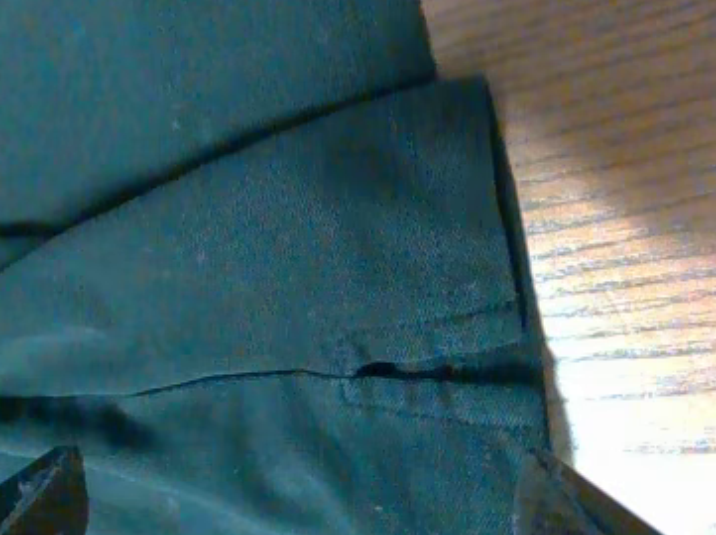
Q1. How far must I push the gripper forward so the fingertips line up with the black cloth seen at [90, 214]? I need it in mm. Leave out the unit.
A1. 117

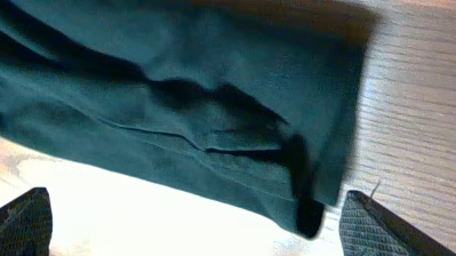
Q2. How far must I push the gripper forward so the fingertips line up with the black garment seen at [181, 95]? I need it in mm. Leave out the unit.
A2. 112

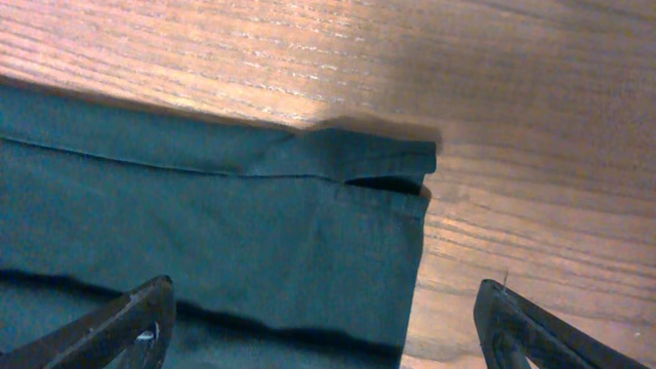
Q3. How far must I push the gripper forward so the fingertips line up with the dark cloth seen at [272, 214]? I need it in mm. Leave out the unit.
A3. 84

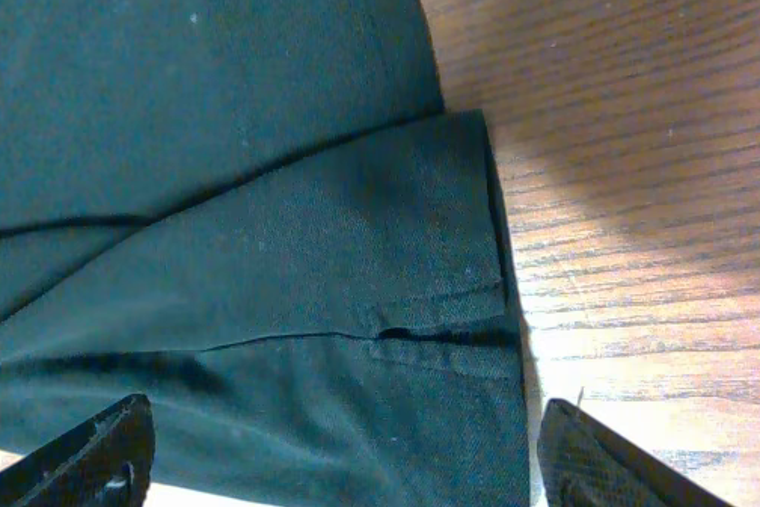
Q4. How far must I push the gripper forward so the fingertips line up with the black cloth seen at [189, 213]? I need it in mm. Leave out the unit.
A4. 107

